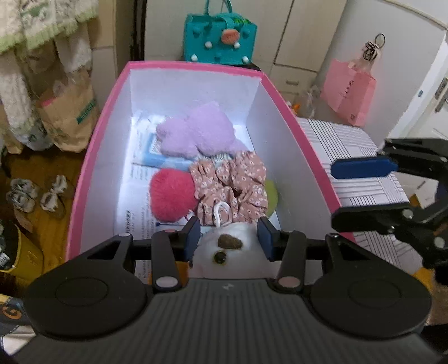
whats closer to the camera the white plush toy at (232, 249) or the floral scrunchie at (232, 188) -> the white plush toy
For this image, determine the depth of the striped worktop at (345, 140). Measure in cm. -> 43.9 centimeters
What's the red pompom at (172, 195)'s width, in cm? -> 5.0 centimeters
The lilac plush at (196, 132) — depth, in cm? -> 26.4 centimeters
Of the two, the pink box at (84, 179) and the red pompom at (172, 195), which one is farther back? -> the red pompom
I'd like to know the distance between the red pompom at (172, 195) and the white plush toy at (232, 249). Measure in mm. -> 109 millimeters
